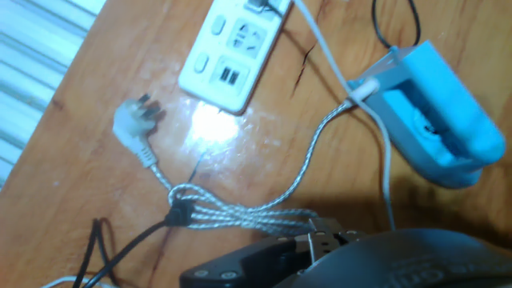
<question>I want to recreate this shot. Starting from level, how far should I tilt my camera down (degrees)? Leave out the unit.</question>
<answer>87</answer>
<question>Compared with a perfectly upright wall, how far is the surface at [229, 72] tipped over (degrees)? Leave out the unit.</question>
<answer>88</answer>
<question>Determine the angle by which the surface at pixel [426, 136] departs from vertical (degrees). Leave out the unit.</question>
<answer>67</answer>
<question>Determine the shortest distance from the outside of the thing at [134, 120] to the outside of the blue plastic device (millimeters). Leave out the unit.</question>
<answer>191</answer>
